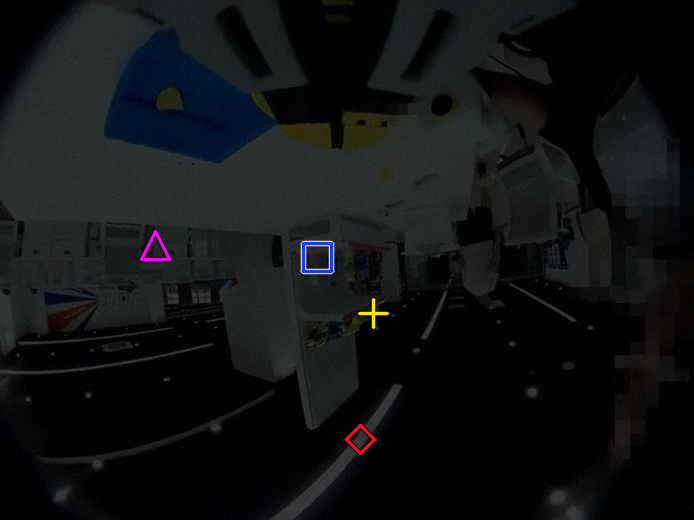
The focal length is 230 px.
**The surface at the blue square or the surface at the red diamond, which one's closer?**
The surface at the blue square.

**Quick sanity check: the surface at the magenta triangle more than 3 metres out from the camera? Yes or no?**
No.

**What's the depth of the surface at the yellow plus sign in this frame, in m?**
Around 1.63 metres.

